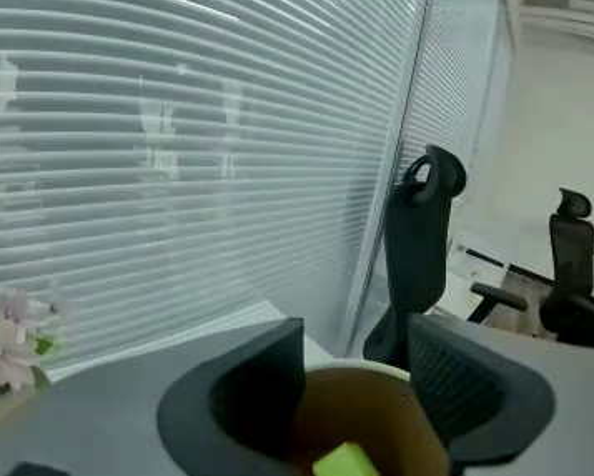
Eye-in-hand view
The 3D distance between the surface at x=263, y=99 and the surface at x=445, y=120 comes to 0.85 meters.
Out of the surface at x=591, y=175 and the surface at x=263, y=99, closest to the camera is the surface at x=263, y=99.
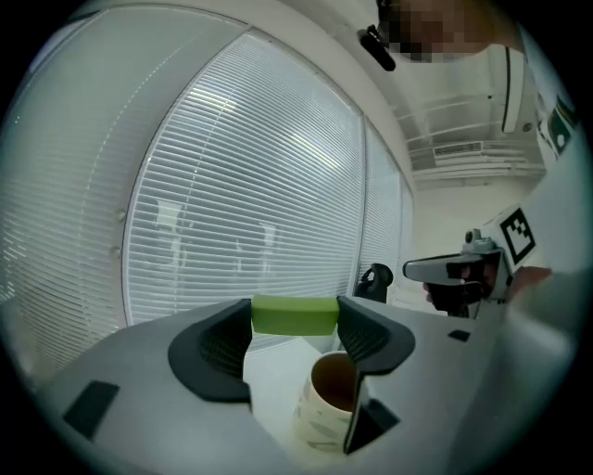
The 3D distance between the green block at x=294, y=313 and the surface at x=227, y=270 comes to 0.40 meters.
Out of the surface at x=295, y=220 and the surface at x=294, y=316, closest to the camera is the surface at x=294, y=316.
